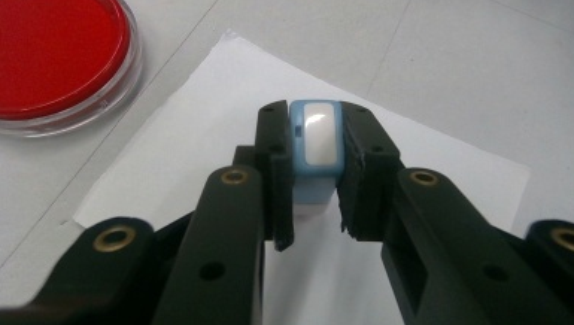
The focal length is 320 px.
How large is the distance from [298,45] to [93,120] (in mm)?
99

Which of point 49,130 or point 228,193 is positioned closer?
point 228,193

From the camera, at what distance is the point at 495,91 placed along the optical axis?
16.0 centimetres

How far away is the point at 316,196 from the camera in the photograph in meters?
0.108

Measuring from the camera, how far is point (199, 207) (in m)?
0.069

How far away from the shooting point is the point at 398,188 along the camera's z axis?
7.7 cm

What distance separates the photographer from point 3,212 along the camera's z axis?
0.119 meters

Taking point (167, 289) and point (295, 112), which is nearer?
point (167, 289)

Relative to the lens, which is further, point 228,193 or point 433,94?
point 433,94

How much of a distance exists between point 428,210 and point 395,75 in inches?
4.26

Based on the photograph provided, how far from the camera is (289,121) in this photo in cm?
10.4

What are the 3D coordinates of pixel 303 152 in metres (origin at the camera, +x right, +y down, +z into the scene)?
(0.005, -0.003, 0.098)

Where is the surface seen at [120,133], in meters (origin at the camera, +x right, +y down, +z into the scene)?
(-0.070, -0.012, 0.135)

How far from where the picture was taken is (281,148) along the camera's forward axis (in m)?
0.088

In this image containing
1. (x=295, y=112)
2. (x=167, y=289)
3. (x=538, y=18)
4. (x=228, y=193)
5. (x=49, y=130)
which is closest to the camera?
(x=167, y=289)

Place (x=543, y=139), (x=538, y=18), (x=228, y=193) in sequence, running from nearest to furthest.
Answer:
(x=228, y=193) < (x=543, y=139) < (x=538, y=18)

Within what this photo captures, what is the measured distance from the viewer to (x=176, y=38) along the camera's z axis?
0.511 ft

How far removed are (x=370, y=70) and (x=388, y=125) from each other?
0.031 metres

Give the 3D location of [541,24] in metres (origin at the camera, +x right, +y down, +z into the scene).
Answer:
(0.146, -0.079, 0.182)

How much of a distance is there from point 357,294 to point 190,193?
0.074 metres

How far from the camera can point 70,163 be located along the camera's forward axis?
12.8 cm

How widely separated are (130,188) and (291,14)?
11.6 cm

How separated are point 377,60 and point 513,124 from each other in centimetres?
7.2
